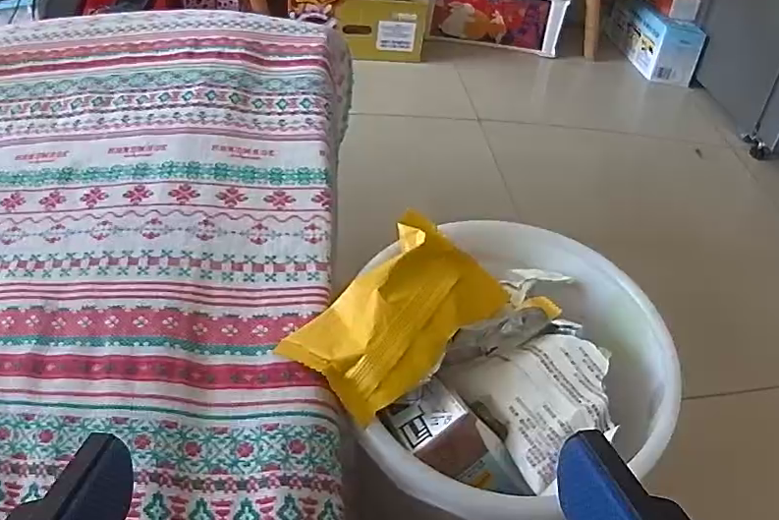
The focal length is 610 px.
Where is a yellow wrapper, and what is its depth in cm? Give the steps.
Location: (391, 332)
Edges: (352, 282), (434, 364)
Span in pixels = sqrt((434 - 352)^2 + (364 - 282)^2) = 116 px
Actual span ≈ 5.4 cm
Distance = focal length * actual span / span in pixels = 610 * 5.4 / 116 = 28.4 cm
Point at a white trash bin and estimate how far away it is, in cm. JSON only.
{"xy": [539, 361], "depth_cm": 29.3}
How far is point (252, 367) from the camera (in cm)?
27.1
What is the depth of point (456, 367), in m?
0.305
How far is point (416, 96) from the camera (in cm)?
107.0
